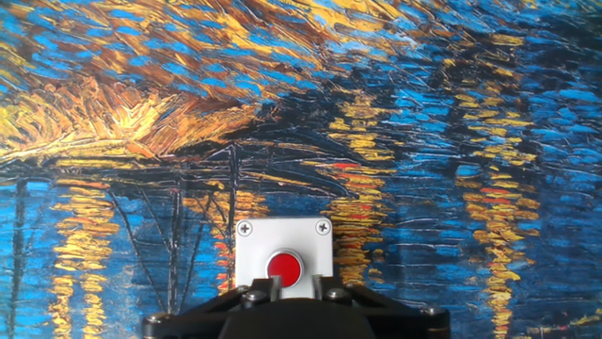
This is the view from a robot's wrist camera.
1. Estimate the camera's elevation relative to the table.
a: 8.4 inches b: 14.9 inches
b
